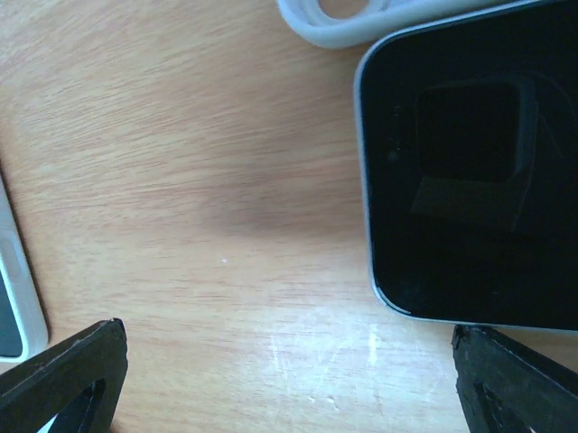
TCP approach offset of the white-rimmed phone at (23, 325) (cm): 5.9
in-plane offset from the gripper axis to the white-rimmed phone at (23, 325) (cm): left by 13.1, then down by 5.3
